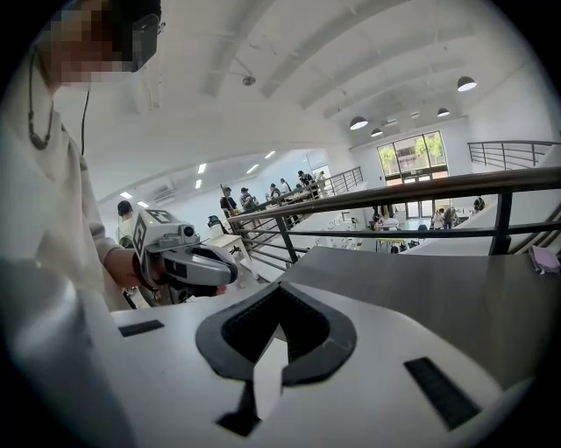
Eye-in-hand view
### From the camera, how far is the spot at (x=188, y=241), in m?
0.202 m.

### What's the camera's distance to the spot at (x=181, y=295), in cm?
16.9 cm.

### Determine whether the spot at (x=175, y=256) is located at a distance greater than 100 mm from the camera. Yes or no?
Yes.

